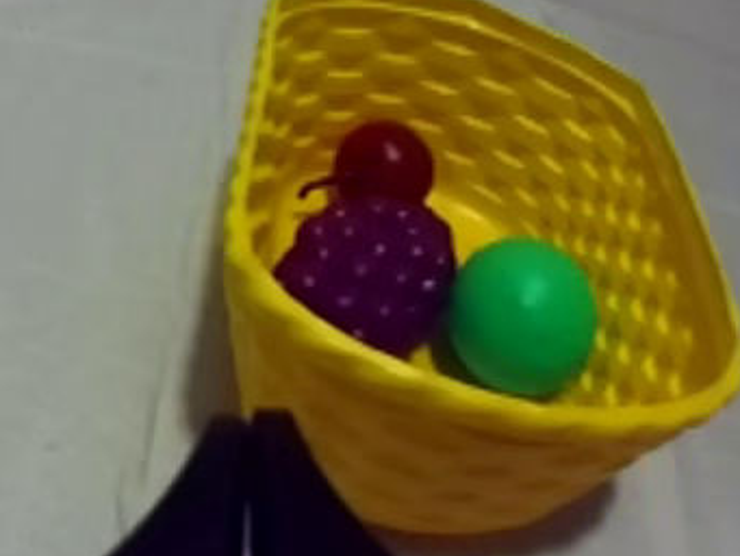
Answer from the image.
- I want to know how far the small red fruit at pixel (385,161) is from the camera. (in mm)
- 378 mm.
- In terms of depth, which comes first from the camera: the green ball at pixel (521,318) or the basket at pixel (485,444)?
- The basket.
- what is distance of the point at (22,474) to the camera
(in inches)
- 10.6 in.
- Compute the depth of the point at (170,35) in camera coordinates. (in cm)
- 46.7 cm.
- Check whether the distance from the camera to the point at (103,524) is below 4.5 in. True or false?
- False.
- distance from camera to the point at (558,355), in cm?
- 32.4 cm.
